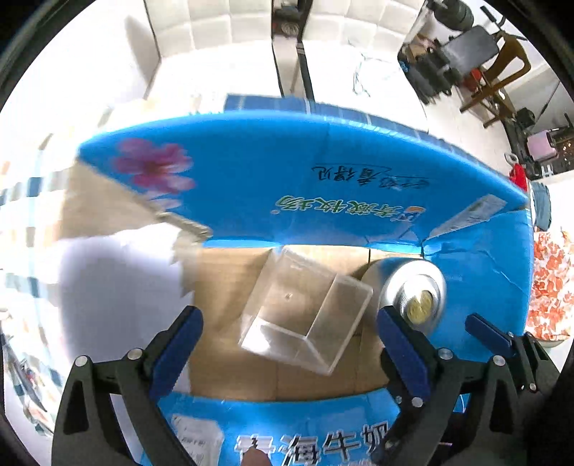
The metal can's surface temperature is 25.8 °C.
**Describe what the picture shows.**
A fisheye view shows a dark two-fingered gripper over an open blue box holding a clear block-shaped object and a metal can, with white chairs in the background.

**Where along the depth axis is pixel x=171, y=232, counting from the camera (m)? Answer in a sentence.**
Pixel x=171, y=232 has a depth from the camera of 0.173 meters.

**If you measured straight from pixel x=236, y=71 to the silver can at x=416, y=293 with a ruler, what would you get (m)? Answer in a sentence.**
Between pixel x=236, y=71 and the silver can at x=416, y=293, the distance is 0.738 meters.

**What's the depth of the silver can at x=416, y=293 in this frame (m)? Answer in a sentence.**
Seen from the camera, the silver can at x=416, y=293 lies at a depth of 0.136 meters.

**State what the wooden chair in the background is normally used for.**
It is normally used for sitting on.

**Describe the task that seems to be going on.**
The gripper seems to be reaching into an open box to pick up or place a metal can.

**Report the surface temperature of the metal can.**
The metal can's surface temperature is 25.8 °C.

